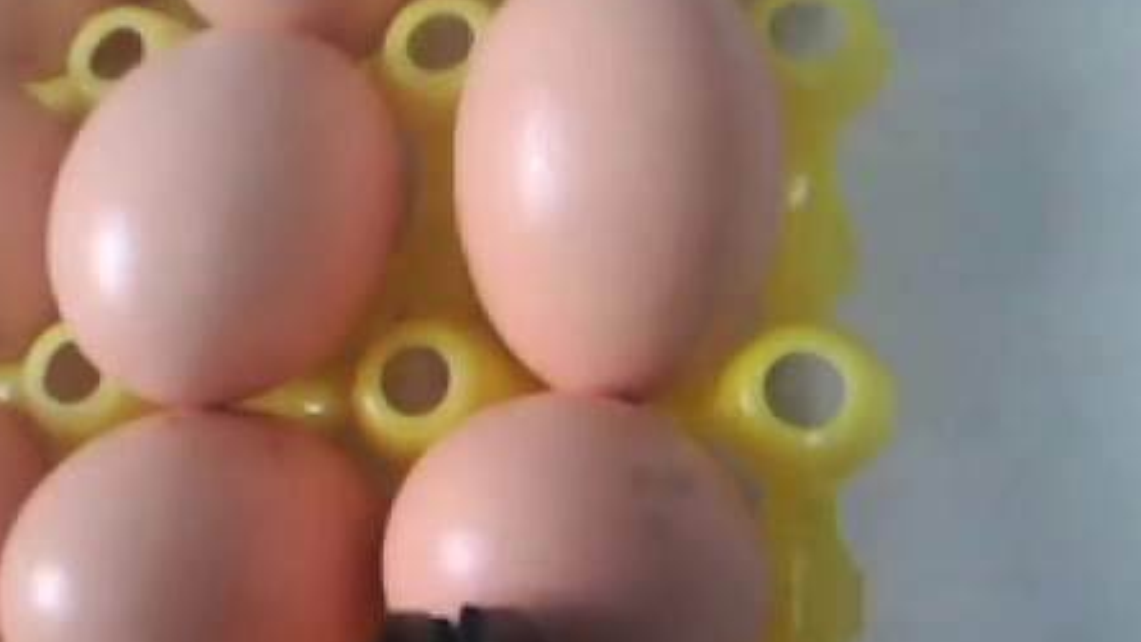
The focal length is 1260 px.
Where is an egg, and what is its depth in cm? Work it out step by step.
Pixel: (617, 129)
Edge pixels: (456, 170), (781, 170)
Apparent span = 781 - 456 = 325 px
Physical span ≈ 3.7 cm
Distance = focal length * physical span / apparent span = 1260 * 3.7 / 325 = 14.3 cm
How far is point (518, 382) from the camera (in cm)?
15.6
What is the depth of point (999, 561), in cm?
18.7
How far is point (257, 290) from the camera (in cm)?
14.5
